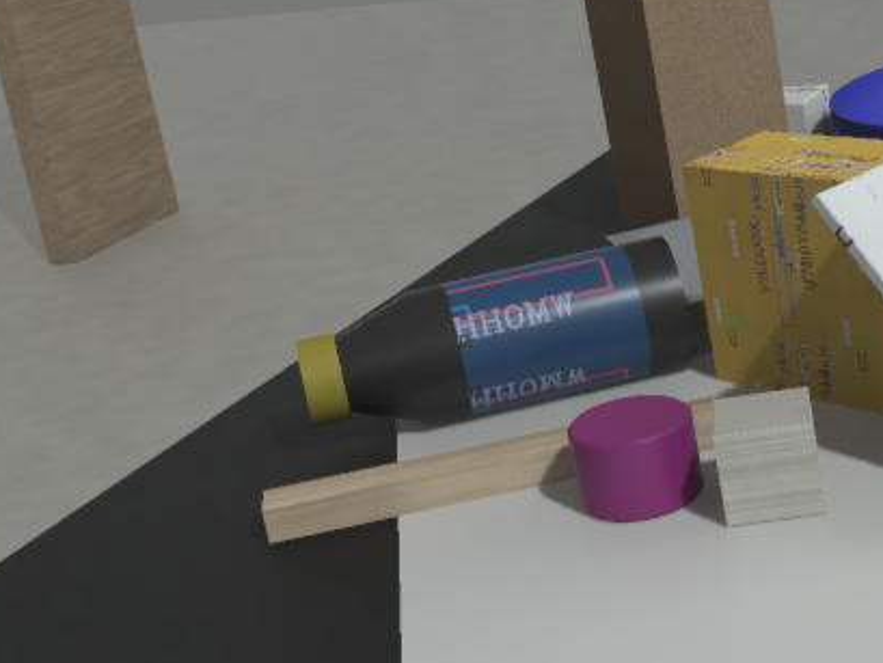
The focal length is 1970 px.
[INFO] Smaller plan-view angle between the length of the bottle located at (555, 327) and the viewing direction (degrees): 87 degrees
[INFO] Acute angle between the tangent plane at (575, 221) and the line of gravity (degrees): 90 degrees
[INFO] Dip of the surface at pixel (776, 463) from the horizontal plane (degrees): 90 degrees
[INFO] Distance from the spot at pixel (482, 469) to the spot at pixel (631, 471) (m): 0.06 m
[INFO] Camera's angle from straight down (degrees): 72 degrees
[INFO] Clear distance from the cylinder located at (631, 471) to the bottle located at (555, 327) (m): 0.06 m
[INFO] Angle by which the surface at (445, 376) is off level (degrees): 88 degrees
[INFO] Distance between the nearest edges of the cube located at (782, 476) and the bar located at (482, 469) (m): 0.03 m
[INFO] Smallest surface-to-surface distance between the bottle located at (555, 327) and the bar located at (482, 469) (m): 0.04 m
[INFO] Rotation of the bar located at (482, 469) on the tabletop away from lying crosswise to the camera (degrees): 3 degrees
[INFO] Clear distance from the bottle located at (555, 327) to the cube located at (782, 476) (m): 0.09 m
